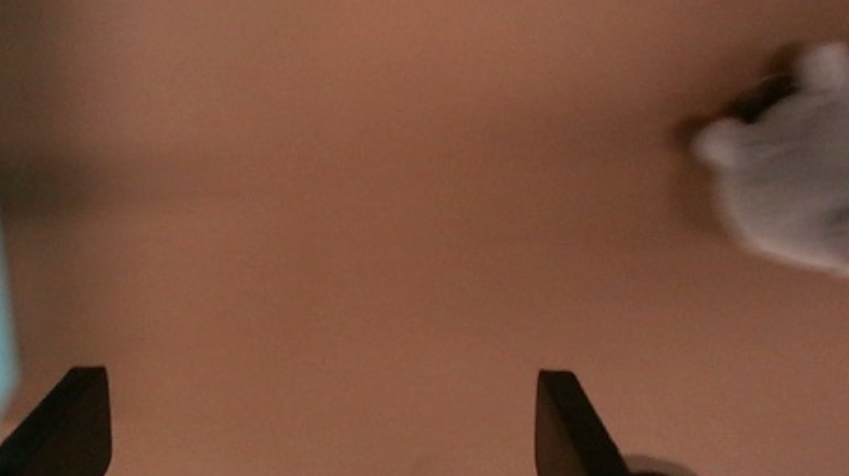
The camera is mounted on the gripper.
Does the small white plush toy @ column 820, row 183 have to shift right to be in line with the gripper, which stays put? nope
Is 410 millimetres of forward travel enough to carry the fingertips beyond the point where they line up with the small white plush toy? yep
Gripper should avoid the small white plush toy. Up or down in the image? down
